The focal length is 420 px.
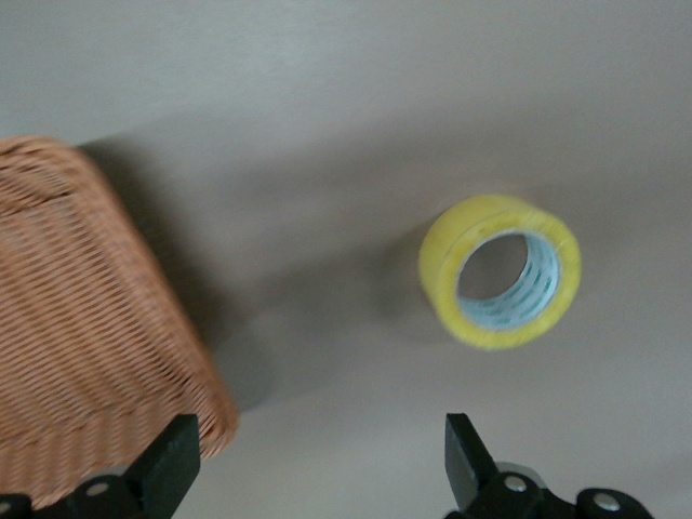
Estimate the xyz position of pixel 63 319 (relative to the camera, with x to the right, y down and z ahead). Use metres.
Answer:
(-0.223, 0.043, 0.324)

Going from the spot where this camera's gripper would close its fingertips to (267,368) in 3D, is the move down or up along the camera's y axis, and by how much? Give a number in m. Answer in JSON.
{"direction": "down", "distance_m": 0.027}

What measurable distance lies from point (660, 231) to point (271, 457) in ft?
1.31

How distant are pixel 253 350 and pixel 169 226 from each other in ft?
0.40

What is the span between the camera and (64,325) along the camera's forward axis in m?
0.33

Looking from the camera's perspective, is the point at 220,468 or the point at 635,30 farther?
the point at 220,468

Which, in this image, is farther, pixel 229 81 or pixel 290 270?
pixel 290 270

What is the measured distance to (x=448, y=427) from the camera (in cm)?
14.3

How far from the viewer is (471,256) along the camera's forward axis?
345 mm

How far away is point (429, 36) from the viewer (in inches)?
11.02

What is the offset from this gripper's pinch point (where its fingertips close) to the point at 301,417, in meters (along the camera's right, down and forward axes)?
(-0.034, 0.078, 0.218)

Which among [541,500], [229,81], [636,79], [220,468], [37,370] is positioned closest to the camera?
[541,500]

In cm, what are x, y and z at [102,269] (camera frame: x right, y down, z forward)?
(-18.5, 0.4, 31.2)

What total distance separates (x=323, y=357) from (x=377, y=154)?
176mm

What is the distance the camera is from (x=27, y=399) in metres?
0.35

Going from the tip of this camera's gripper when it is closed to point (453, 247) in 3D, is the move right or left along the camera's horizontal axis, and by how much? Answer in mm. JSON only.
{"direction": "right", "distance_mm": 83}

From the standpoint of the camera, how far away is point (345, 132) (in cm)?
29.8

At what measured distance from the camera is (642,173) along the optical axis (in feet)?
1.08

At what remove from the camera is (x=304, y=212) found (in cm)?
31.5

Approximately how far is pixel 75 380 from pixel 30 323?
5.8 centimetres

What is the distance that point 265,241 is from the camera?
1.049 feet

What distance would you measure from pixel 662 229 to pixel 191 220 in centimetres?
38.2

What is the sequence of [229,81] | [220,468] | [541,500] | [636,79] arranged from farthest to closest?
[220,468] > [636,79] > [229,81] > [541,500]

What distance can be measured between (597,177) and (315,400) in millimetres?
300

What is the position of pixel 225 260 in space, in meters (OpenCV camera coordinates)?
(-0.095, -0.003, 0.321)

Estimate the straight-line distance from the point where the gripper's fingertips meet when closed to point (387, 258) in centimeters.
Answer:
18.9

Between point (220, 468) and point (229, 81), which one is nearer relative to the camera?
point (229, 81)
